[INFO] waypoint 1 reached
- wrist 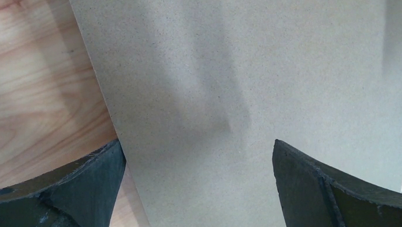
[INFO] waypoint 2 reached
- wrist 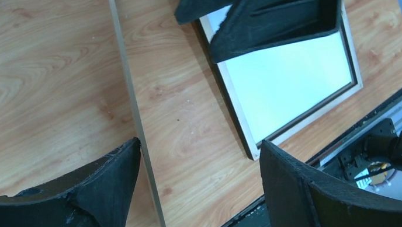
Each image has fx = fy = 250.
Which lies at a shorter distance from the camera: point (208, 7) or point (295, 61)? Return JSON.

{"answer": "point (208, 7)"}

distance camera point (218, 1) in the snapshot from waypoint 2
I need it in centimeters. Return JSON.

{"answer_cm": 23.8}

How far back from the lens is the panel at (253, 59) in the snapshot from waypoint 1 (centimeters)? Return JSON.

{"answer_cm": 17.2}

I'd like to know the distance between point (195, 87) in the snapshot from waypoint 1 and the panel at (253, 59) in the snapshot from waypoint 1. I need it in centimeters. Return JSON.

{"answer_cm": 4.6}

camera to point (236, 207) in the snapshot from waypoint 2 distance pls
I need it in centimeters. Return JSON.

{"answer_cm": 48.3}

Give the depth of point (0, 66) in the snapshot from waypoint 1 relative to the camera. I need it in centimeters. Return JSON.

{"answer_cm": 12.0}

